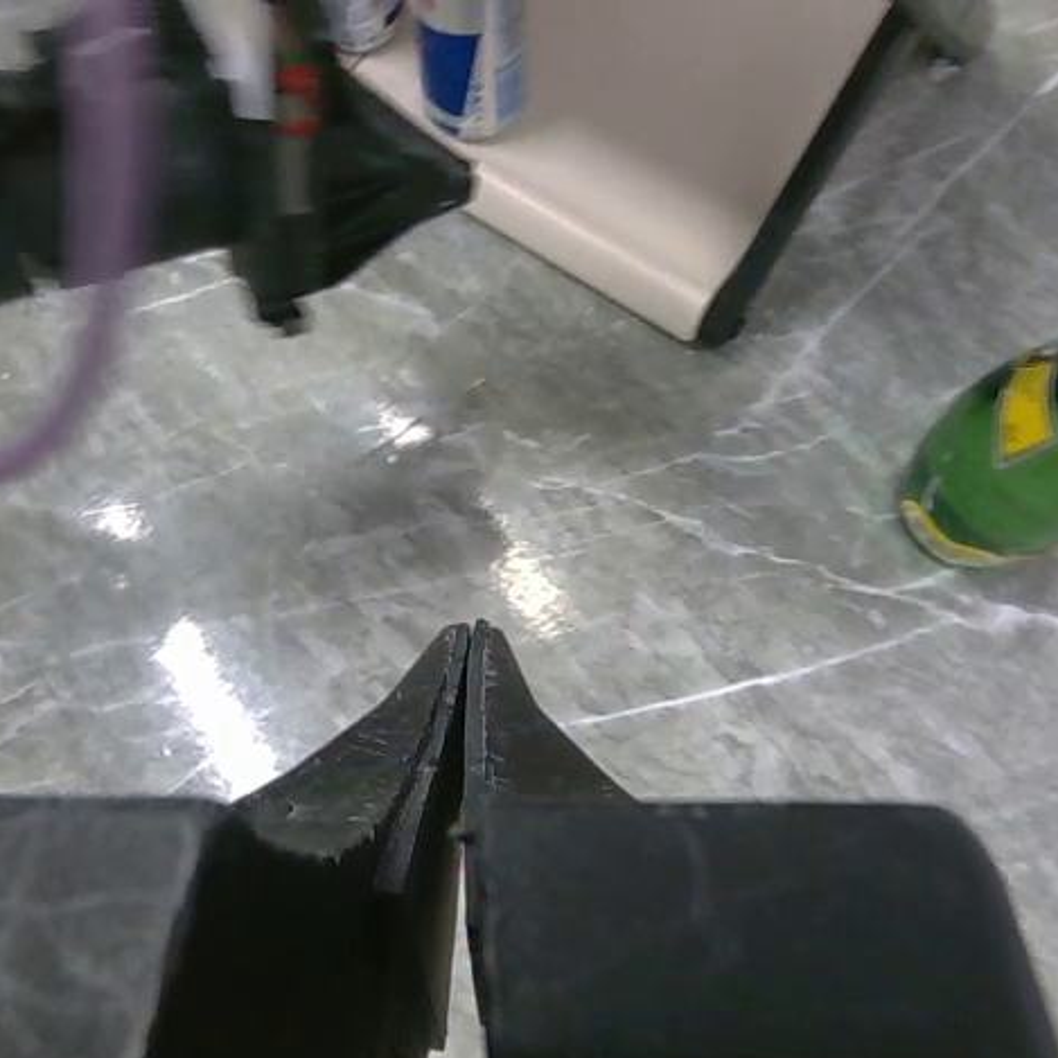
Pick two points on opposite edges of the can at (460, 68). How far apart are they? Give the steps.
Real size ≈ 4.7 cm
Endpoints: (422, 70), (523, 67)
Size in pixels = √((523 - 422)² + (70 - 67)²) = 101 px
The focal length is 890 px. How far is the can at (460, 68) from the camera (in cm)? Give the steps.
Distance = focal length × real size / size in pixels = 890 × 4.7 / 101 = 41.4 cm
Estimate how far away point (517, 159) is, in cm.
43.9
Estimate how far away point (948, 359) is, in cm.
42.2
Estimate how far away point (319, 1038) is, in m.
0.053
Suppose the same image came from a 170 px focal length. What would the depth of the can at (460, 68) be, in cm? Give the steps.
Distance = focal length × real size / size in pixels = 170 × 4.7 / 101 = 7.9 cm
